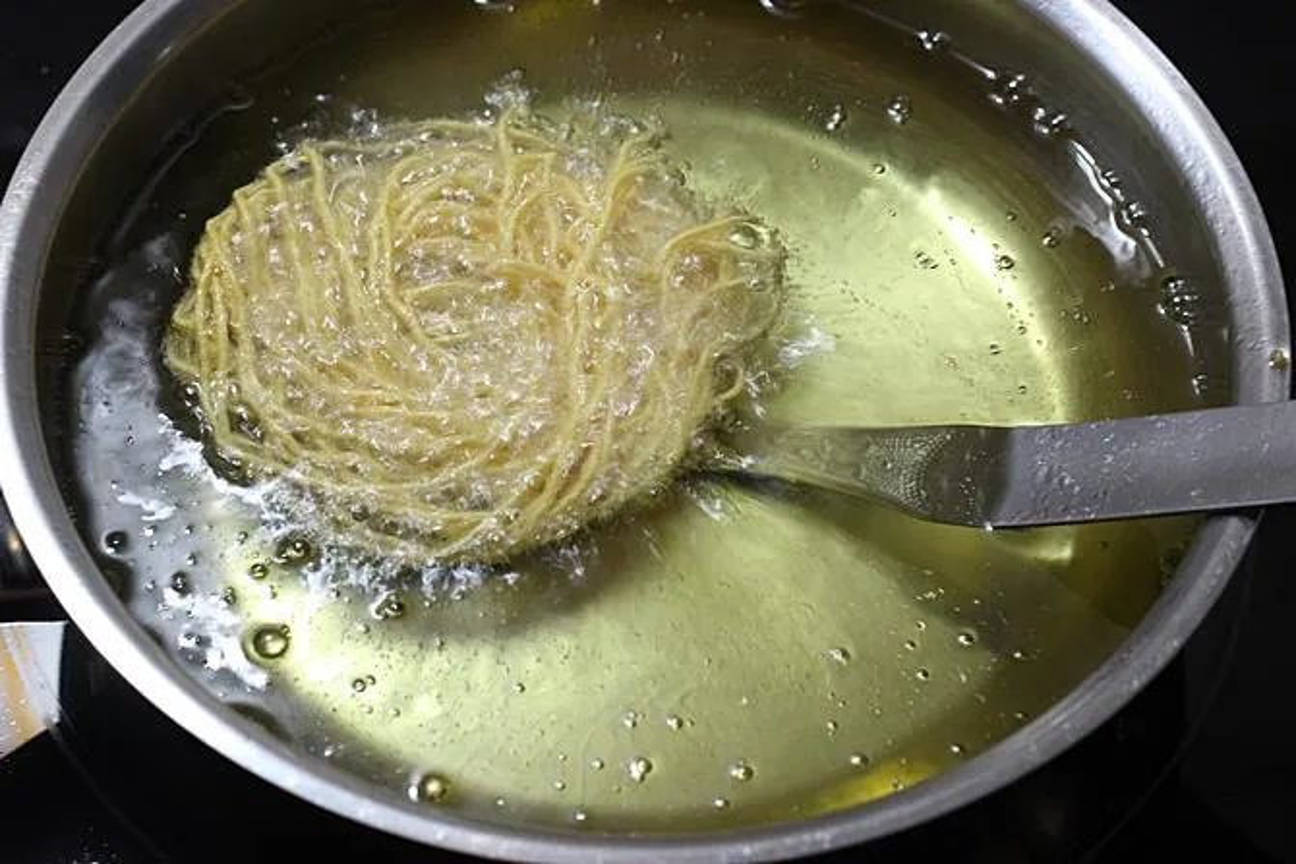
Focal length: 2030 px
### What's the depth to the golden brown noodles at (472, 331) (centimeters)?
About 40.6 centimeters.

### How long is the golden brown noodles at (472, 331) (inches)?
4.8 inches or so.

